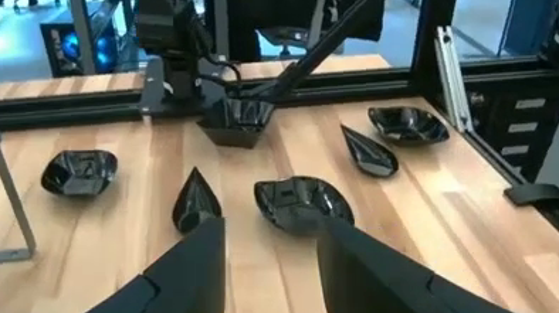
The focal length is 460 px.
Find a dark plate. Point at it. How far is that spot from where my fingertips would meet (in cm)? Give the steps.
Where the fingertips would meet: pixel (275, 240), depth ≈ 11.0 cm
Dark plate: pixel (407, 125), depth ≈ 58.7 cm
Forward = object depth - fingertip depth = 58.7 - 11.0 = 47.7 cm
Right of the fingertips ≈ 21.4 cm
Down from the fingertips ≈ -6.4 cm
Total distance = √(forward² + right² + down²) = √(47.7² + 21.4² + (-6.4)²) = 52.7 cm
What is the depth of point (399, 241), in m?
0.441
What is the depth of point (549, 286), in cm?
38.6
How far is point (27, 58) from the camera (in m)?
3.118
